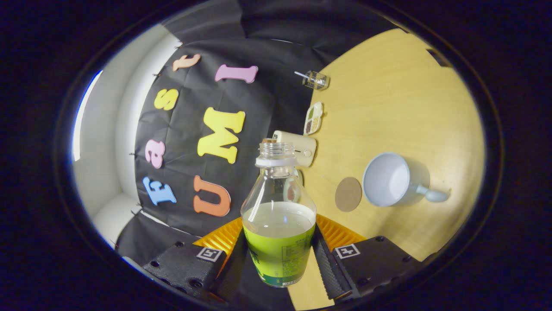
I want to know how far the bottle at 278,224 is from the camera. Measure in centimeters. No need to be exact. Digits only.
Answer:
9
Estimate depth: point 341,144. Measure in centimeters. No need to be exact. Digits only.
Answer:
43
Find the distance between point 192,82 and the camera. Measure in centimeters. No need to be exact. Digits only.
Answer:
70
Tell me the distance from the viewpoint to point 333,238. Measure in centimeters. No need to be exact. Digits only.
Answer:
8
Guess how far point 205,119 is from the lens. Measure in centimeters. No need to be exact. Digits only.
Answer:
77
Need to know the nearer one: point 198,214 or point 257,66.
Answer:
point 257,66
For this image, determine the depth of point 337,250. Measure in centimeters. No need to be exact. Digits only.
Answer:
6
